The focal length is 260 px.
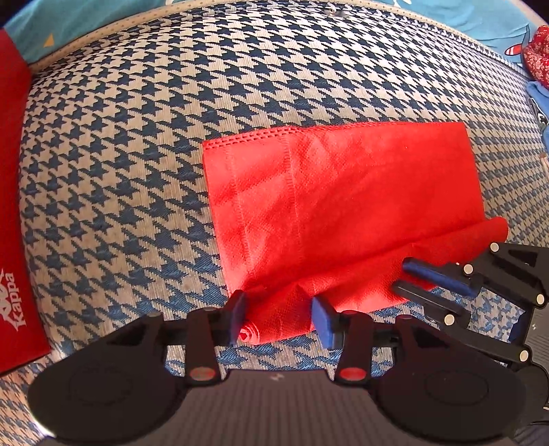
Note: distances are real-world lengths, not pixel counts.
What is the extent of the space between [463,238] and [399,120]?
0.355 feet

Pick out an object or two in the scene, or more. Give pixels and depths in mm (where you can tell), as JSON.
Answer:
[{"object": "shopping bag", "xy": [336, 206], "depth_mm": 152}, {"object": "red box", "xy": [14, 220]}]

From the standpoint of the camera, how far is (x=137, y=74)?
0.145 m

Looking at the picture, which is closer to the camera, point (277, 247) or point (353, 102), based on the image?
point (277, 247)

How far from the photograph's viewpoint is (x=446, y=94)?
0.199 metres

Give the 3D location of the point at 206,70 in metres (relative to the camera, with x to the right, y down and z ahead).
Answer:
(-0.052, -0.124, 0.154)

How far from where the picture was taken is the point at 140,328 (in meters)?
0.082

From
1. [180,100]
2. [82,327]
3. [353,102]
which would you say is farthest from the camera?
[353,102]

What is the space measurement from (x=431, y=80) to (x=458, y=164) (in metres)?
0.115

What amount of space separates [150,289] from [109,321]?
36 millimetres

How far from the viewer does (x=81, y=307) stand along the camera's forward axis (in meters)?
0.122

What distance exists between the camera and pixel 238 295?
13.2cm

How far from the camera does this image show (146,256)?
136 millimetres

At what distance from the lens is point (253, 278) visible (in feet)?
0.477

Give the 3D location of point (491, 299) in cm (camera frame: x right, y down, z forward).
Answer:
(20.8, 5.9, 17.6)

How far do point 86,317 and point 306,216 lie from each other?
152mm

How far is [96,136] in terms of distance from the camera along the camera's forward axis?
13.6 cm

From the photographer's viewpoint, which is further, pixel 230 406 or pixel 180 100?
pixel 180 100
